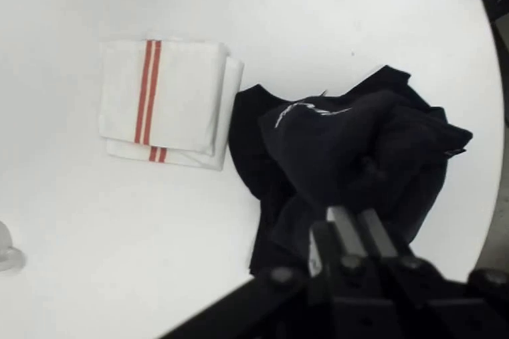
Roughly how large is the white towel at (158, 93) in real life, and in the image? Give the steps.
Physical span ≈ 13.8 cm
Endpoints: (152, 145), (166, 41)
Span in the image = √((166 - 152)² + (145 - 41)²) = 105 px
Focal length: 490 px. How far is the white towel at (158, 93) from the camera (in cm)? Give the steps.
Distance from the camera = focal length × physical span / span in the image = 490 × 13.8 / 105 = 64.4 cm
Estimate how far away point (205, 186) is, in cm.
67.1
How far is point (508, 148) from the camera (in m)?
1.300
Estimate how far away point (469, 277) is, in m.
0.126
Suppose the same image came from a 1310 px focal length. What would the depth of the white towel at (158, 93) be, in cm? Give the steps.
Distance from the camera = focal length × physical span / span in the image = 1310 × 13.8 / 105 = 172.2 cm
